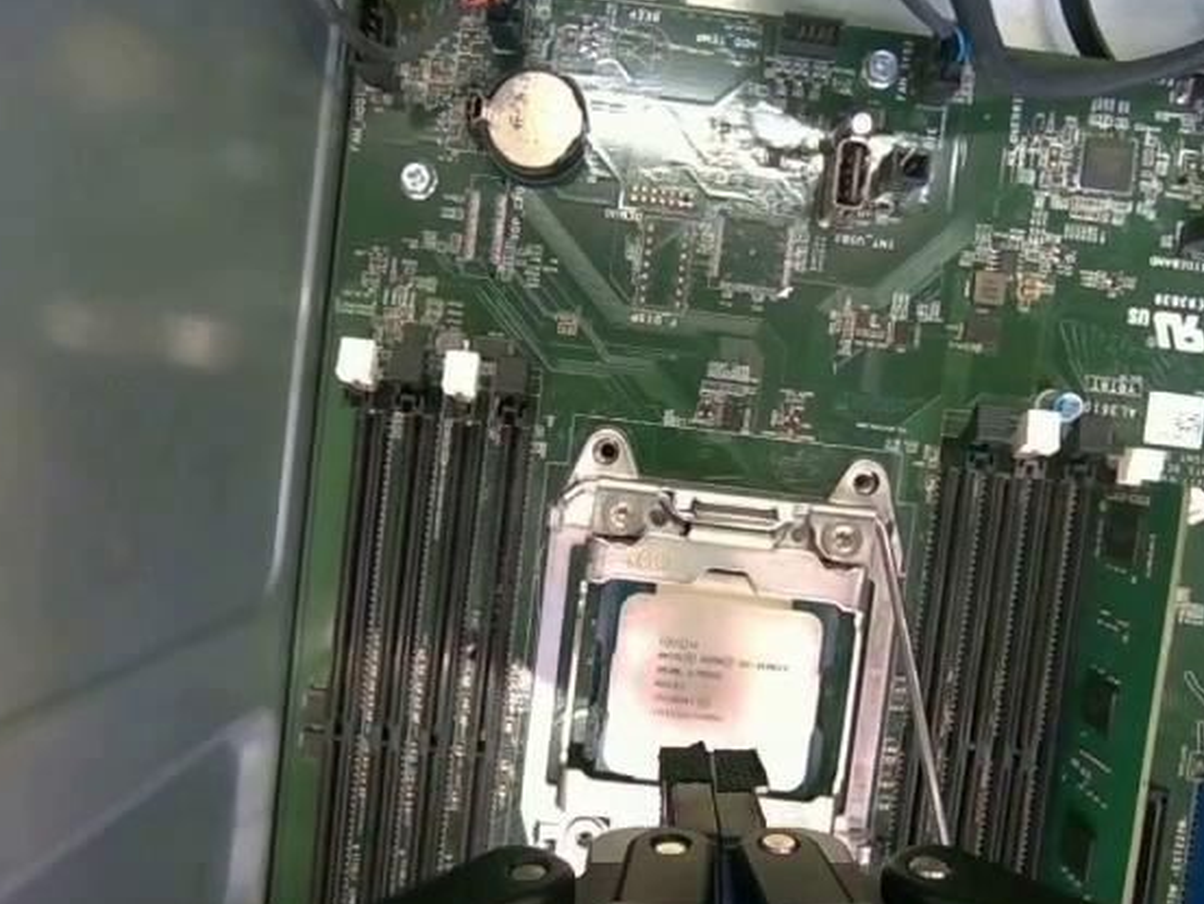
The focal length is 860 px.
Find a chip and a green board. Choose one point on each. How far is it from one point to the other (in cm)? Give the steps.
Chip: pixel (1109, 160), depth ~ 18.6 cm
Green board: pixel (678, 297), depth ~ 18.6 cm
Offset across the image ~ 9.9 cm
Depth offset = 18.6 - 18.6 = 0.0 cm
Total distance = sqrt(offset across the image**2 + depth offset**2) = sqrt(9.9**2 + 0.0**2) = 9.9 cm
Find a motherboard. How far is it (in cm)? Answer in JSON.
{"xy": [843, 410], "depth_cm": 18.8}
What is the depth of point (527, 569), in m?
0.186
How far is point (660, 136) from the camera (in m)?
0.185
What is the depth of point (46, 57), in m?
0.099
